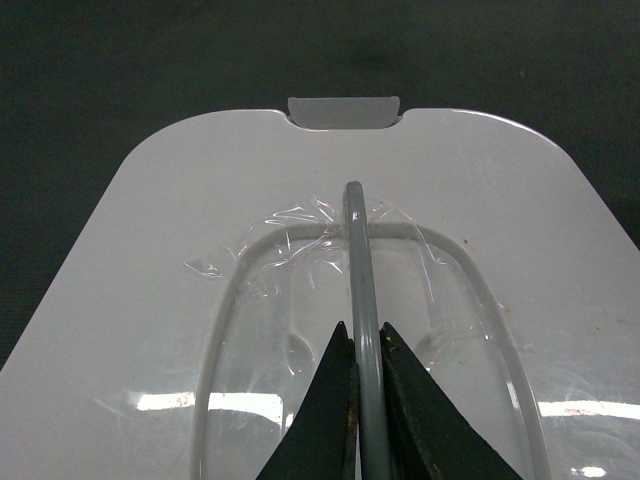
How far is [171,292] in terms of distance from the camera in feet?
0.484

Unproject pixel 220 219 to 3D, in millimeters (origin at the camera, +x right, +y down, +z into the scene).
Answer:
(-46, -13, 173)

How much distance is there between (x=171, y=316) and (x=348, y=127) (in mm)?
132

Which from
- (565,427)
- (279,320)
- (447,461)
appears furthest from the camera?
(279,320)

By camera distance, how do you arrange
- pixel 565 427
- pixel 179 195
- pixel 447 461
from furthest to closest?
1. pixel 179 195
2. pixel 565 427
3. pixel 447 461

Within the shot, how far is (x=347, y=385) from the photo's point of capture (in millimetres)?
76

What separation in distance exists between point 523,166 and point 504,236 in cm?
5.2

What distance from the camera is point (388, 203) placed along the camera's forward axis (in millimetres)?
177

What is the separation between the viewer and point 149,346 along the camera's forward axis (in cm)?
13.3

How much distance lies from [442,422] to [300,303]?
3.24 inches

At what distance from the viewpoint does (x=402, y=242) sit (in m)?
0.163

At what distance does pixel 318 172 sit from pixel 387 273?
2.63 inches

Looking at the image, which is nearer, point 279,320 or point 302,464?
point 302,464

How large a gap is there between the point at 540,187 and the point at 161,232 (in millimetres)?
169

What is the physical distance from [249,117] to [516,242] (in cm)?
15.2

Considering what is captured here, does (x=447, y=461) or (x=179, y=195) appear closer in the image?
(x=447, y=461)

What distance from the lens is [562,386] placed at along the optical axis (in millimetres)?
119

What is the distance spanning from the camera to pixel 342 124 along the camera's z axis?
0.703 ft

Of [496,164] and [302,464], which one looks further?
[496,164]

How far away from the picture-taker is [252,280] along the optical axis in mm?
152

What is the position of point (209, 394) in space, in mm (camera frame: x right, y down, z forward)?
(-36, 44, 122)

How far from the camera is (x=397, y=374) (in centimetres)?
7.7

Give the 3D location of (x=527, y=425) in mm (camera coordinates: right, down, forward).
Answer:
(57, 50, 114)
